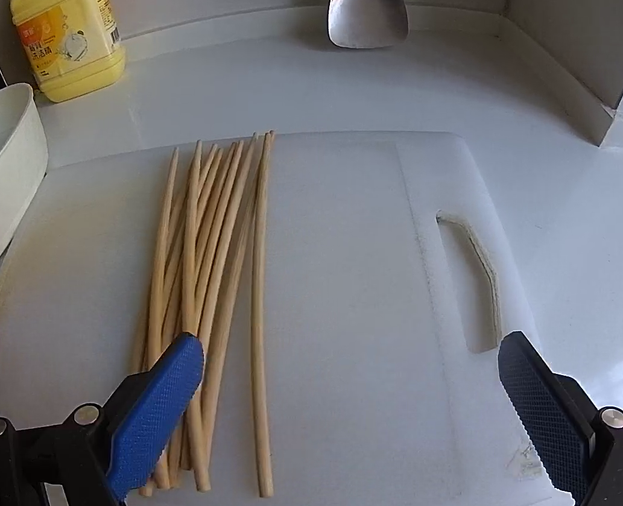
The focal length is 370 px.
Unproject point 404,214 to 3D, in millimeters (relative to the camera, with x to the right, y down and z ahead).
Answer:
(60, -25, 232)

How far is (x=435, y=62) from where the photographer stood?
373 millimetres

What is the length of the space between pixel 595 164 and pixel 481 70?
178 millimetres

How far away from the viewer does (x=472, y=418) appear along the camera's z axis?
0.516ft

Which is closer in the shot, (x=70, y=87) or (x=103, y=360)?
(x=103, y=360)

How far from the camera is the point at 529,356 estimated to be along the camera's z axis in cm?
8.4

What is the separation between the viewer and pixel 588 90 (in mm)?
283

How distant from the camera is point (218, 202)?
0.239 metres

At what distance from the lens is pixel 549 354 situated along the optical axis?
176 millimetres

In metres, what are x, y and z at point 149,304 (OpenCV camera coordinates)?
(-0.096, 0.030, 0.202)

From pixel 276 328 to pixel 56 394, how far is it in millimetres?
147

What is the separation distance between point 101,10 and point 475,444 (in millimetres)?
543

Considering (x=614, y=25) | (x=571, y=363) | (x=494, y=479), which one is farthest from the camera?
(x=614, y=25)

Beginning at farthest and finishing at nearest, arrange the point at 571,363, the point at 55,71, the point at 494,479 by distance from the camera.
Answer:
the point at 55,71 > the point at 571,363 > the point at 494,479

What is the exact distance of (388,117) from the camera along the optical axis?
0.307 metres

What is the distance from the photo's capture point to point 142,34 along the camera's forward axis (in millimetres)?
418

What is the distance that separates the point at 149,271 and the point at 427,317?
16.9 centimetres

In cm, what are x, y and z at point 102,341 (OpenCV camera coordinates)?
(-12.6, 5.3, 19.4)

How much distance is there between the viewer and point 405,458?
15.1cm

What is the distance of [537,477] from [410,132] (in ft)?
0.849

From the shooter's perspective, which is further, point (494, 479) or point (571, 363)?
point (571, 363)

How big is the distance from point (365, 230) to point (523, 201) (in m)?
0.130

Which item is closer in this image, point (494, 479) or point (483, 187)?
point (494, 479)
